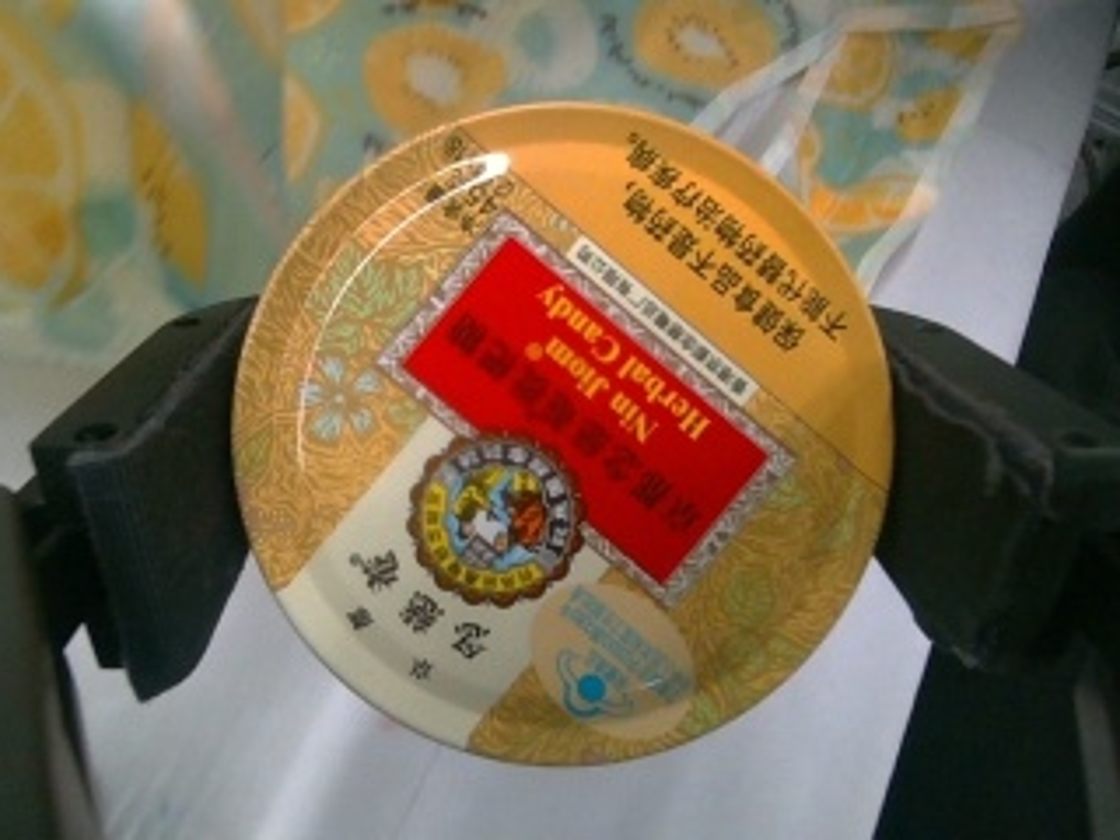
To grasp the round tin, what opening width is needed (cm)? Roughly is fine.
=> My estimate is 7 centimeters.
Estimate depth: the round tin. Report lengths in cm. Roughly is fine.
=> Roughly 8 centimeters from the viewpoint.
